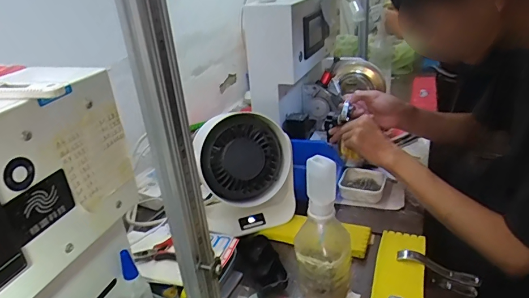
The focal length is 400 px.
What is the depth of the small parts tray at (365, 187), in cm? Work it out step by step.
Endpoints: (338, 184), (385, 184)
True size ≈ 8.8 cm
Apparent size = 385 − 338 = 47 px
Distance from the camera = focal length × true size / apparent size = 400 × 8.8 / 47 = 74.9 cm
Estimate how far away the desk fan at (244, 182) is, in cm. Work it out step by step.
Endpoints: (243, 111), (243, 236)
True size ≈ 20.2 cm
Apparent size = 236 − 111 = 125 px
Distance from the camera = focal length × true size / apparent size = 400 × 20.2 / 125 = 64.6 cm
